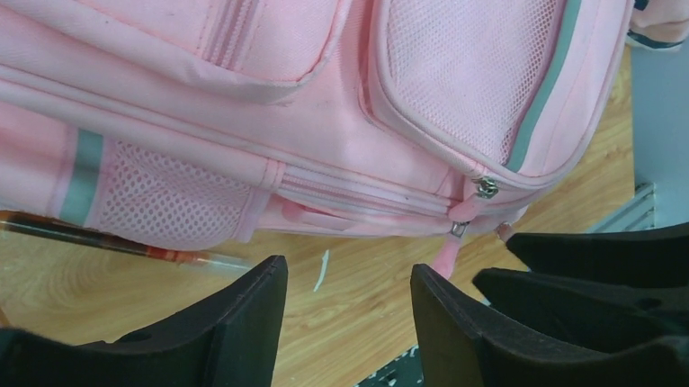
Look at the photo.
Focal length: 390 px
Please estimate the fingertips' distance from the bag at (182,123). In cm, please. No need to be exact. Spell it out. Eight centimetres.
